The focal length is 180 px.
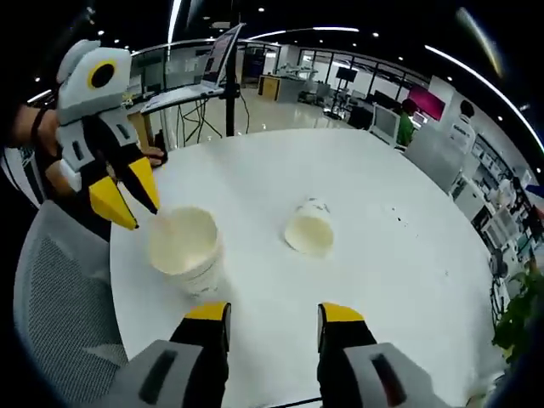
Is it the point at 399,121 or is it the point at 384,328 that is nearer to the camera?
the point at 384,328

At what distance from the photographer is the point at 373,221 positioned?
0.35 m

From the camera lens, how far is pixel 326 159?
20.14 inches

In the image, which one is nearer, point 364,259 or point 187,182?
point 364,259

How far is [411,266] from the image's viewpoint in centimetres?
27.8

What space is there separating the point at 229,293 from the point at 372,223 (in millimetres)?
316

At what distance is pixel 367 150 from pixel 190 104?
4.12m

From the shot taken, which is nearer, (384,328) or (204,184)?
(384,328)

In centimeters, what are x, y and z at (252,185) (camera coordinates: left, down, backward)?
(4.5, -6.6, -37.4)

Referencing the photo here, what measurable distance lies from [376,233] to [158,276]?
40.4cm

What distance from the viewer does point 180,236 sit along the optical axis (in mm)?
169

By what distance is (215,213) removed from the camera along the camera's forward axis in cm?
31.0

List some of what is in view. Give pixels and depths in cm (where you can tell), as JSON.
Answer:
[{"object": "tipped cup", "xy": [309, 227], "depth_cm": 25.1}, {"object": "green plant", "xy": [520, 316]}]

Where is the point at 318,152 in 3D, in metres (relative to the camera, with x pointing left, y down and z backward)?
(-0.145, -0.206, -0.533)

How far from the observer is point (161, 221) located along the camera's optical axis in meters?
0.15

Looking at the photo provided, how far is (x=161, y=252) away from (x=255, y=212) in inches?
7.76

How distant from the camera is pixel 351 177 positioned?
462 mm

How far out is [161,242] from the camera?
0.498ft
